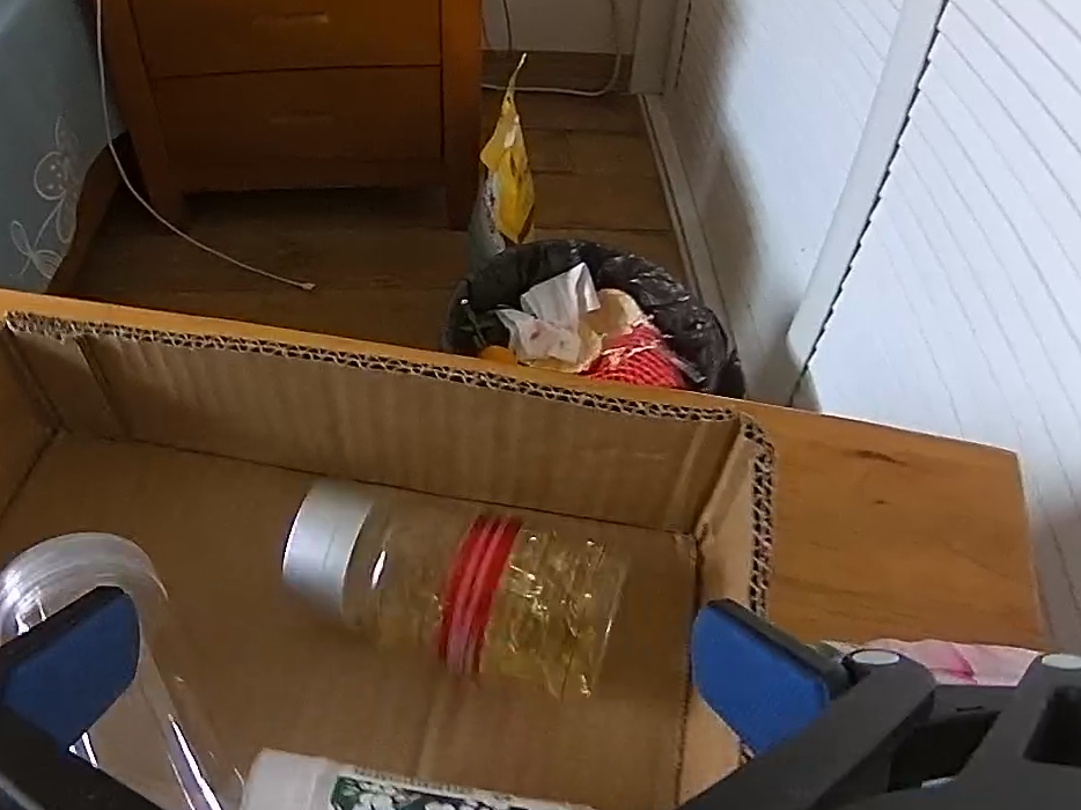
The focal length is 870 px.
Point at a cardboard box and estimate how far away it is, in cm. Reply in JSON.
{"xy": [188, 446], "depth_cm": 29.8}
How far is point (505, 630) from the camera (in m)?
0.23
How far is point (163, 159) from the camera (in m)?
1.10
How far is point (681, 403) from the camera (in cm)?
23.7
